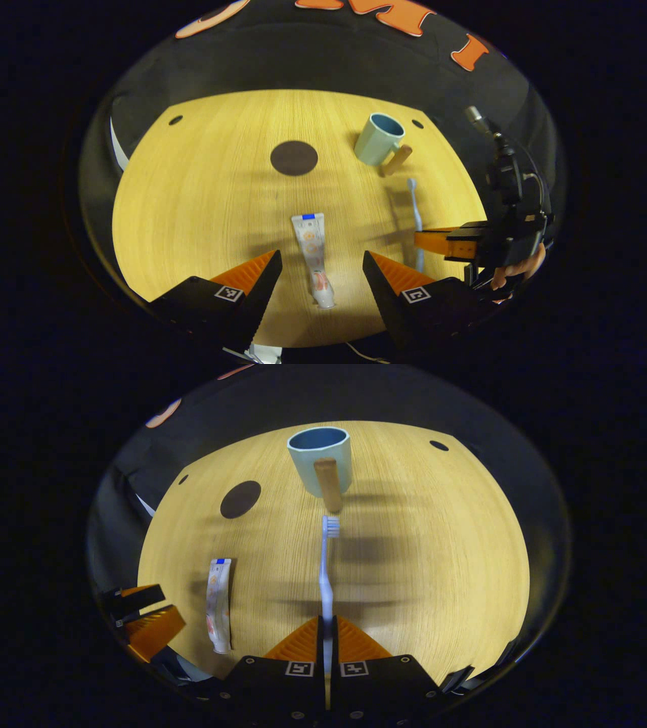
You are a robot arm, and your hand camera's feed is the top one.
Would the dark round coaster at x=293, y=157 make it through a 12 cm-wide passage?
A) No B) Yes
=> B) Yes
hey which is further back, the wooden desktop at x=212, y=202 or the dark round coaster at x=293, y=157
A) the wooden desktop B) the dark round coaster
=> B) the dark round coaster
